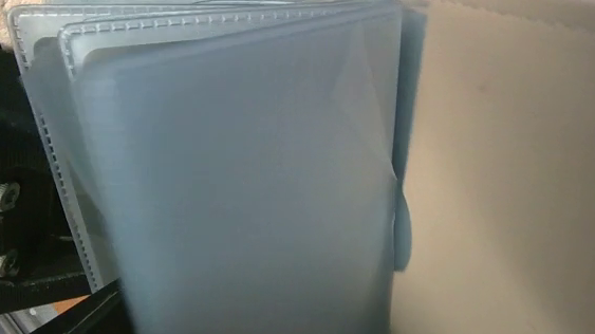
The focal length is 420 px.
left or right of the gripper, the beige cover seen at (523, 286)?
right

